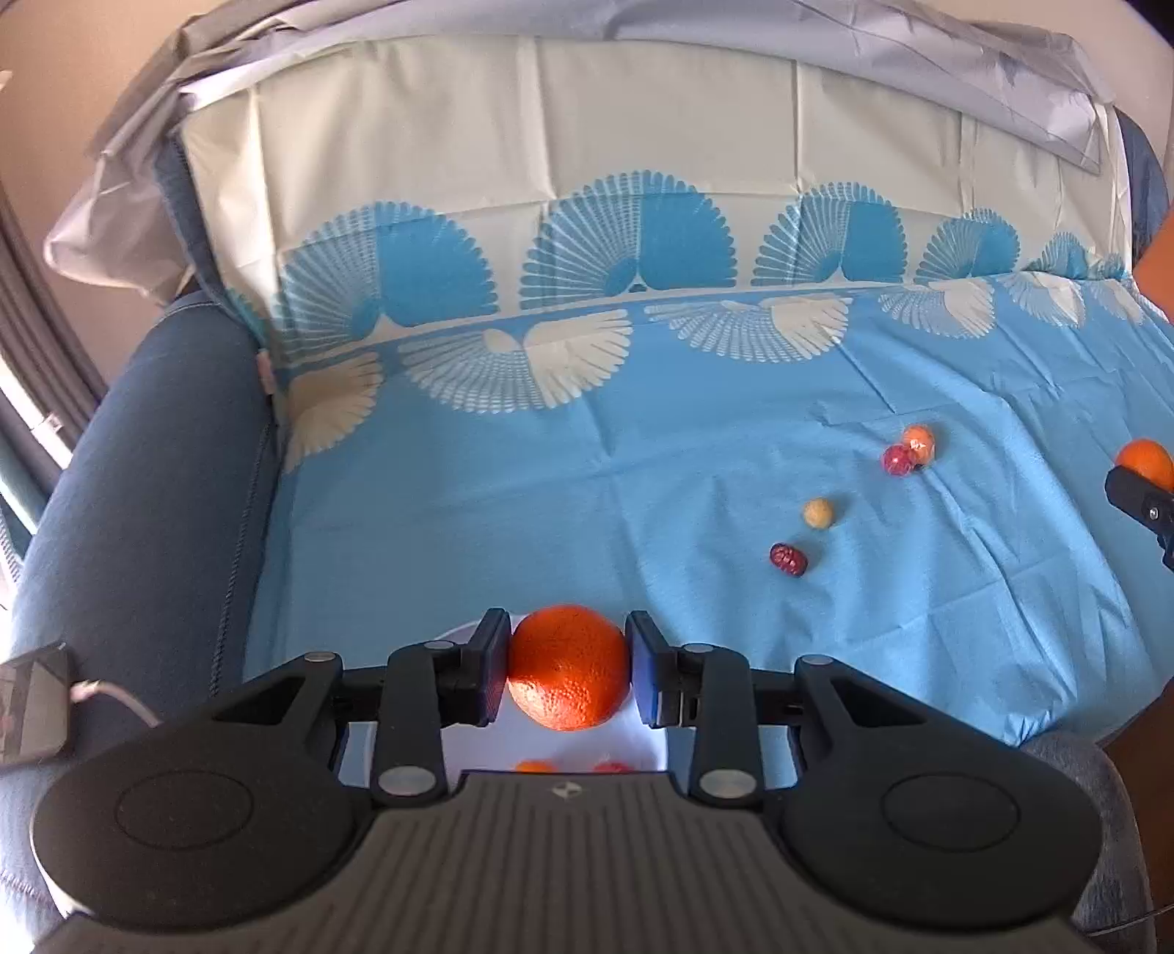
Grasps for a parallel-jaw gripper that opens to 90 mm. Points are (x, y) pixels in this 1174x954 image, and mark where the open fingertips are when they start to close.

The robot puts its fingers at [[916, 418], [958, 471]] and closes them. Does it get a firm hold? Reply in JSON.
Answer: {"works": false, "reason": "misses"}

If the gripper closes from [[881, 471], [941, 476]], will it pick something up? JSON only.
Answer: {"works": false, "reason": "slips"}

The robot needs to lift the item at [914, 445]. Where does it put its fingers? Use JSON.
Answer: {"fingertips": [[877, 451], [936, 456]]}

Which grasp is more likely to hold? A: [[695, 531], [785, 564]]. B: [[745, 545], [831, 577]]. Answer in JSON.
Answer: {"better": "B", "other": "finger_hits_object"}

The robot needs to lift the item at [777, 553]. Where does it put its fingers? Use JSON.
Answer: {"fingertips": [[777, 580], [798, 544]]}

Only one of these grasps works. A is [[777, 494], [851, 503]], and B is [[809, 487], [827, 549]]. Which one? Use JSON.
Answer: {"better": "B", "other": "slips"}

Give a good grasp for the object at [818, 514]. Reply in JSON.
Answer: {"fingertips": [[793, 506], [841, 527]]}

